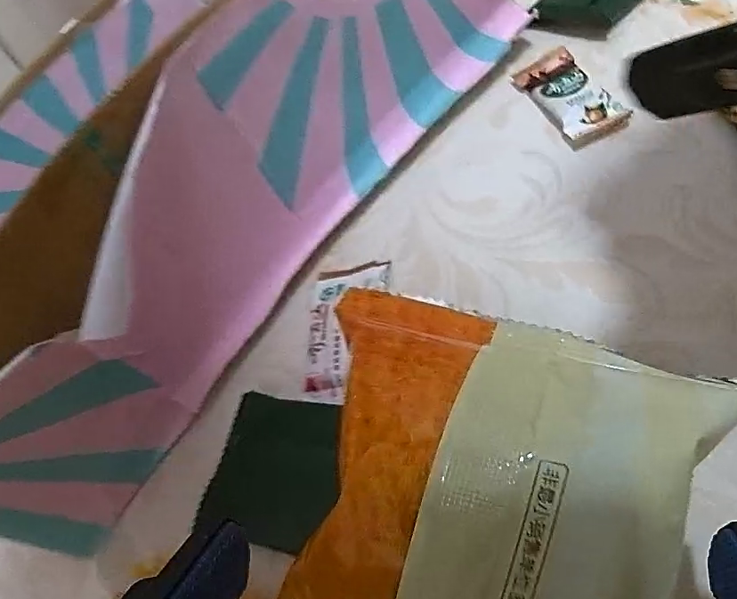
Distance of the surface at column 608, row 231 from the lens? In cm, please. 16.7 cm
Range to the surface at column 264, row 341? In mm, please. 199 mm
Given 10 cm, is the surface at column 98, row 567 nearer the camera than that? no
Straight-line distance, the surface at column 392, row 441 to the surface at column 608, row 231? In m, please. 0.109 m
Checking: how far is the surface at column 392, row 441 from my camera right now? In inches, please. 4.1 in
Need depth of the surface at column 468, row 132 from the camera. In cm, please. 21.6 cm
